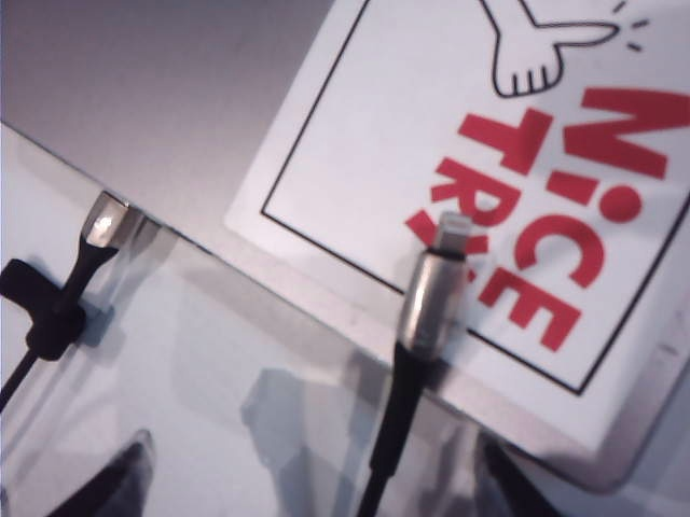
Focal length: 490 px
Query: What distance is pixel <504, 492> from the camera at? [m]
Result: I'd estimate 0.080 m.
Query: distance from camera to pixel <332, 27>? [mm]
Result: The camera is 115 mm from pixel <332, 27>.
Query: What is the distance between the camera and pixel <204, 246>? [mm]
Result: Roughly 119 mm from the viewpoint.
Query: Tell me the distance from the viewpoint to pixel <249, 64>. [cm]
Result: It's 12.3 cm away.
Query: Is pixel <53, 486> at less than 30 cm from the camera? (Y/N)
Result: Y
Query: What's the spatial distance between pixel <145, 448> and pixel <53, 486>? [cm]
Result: Looks like 3.9 cm.
